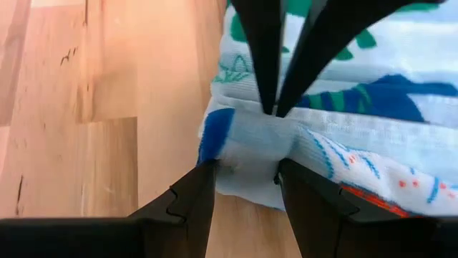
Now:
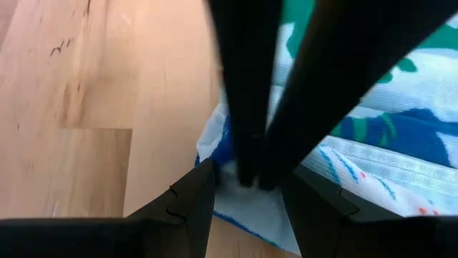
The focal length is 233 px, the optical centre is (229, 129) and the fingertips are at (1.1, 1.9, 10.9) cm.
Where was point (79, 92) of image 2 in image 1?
[88, 92]
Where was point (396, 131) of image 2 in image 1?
[371, 98]
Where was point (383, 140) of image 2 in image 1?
[361, 108]
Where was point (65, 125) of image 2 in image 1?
[81, 120]
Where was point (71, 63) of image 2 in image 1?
[78, 68]
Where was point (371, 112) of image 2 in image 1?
[346, 85]
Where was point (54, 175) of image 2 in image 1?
[78, 162]
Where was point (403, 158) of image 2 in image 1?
[381, 121]
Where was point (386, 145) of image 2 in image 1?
[363, 111]
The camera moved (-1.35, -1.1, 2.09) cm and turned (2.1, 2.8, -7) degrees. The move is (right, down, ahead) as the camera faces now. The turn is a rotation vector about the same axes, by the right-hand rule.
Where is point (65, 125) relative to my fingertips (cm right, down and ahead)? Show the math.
In image 1: (81, 120)
Lens distortion: small
Without the rotation = (81, 120) rotated by (-2.1, -2.8, 7) degrees = (67, 109)
Disparity in y = 109 - 125 = -16 px
Pixels from centre = 109 - 129 = -20 px
Depth = (focal length * move down - pixels from centre * move ahead) / disparity = (233 * (-1.1) - (-20) * 2.09) / (-16) = (-256.3 - (-41.8)) / (-16) = -214.5 / (-16) = 13.4 cm
Right of the camera = (x - centre x) * depth / focal length = (65 - 229) * 13.4 / 233 = -9.4 cm
Down from the camera = (y - centre y) * depth / focal length = (125 - 129) * 13.4 / 233 = -0.2 cm
From the fingertips = (right, down, depth) - fingertips = (-9.4, -0.2, 13.4) - (1.1, 1.9, 10.9) = (-10.5, -2.1, 2.5) cm
Between the fingers? no
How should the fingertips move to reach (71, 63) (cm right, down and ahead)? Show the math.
In image 1: (78, 68)
Lens distortion: small
Without the rotation = (78, 68) rotated by (-2.1, -2.8, 7) degrees = (71, 56)
Disparity in y = 56 - 63 = -7 px, too small to triangulate
Depth by eye ≈ 15.3 cm
Right of the camera = (x - centre x) * depth / focal length = (71 - 229) * 15.3 / 233 = -10.4 cm
Down from the camera = (y - centre y) * depth / focal length = (63 - 129) * 15.3 / 233 = -4.3 cm
From the fingertips = (right, down, depth) - fingertips = (-10.4, -4.3, 15.3) - (1.1, 1.9, 10.9) = (-11.5, -6.2, 4.4) cm
Between the fingers? no
